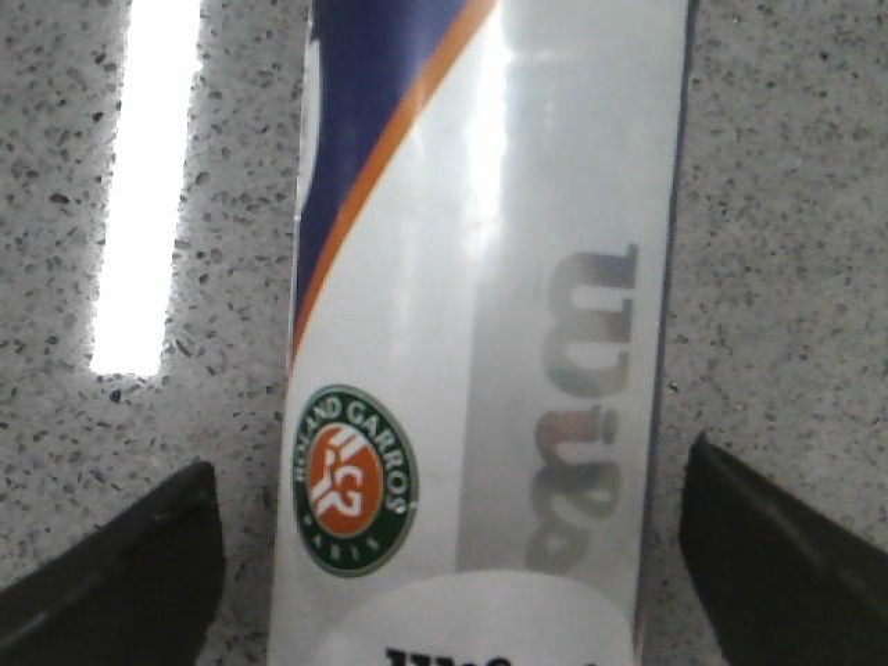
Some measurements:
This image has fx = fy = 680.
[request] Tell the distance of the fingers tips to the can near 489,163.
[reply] Around 2.3 in to the can near 489,163.
